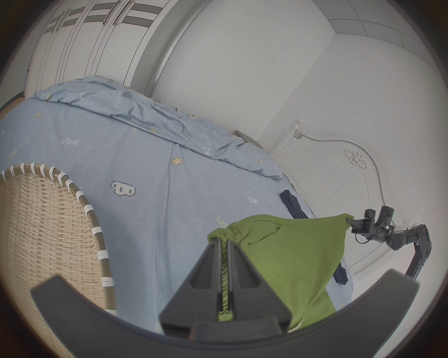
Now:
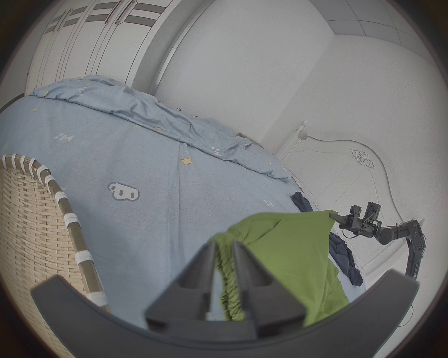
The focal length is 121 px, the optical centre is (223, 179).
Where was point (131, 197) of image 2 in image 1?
[129, 193]
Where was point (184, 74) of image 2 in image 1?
[182, 72]
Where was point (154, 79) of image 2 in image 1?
[151, 78]
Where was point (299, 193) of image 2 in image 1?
[287, 191]
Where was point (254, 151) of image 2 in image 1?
[246, 150]
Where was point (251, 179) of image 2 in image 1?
[239, 177]
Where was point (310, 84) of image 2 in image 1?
[308, 83]
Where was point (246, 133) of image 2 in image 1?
[243, 131]
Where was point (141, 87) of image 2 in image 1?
[140, 86]
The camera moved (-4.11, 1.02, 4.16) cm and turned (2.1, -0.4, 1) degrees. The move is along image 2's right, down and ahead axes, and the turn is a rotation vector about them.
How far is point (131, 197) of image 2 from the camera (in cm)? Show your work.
In image 1: (129, 193)
Lens distortion: too large to triangulate
Estimated depth ≈ 16.0 cm
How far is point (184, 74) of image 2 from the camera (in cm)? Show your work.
In image 1: (182, 72)
Lens distortion: too large to triangulate
Estimated depth ≈ 98.0 cm
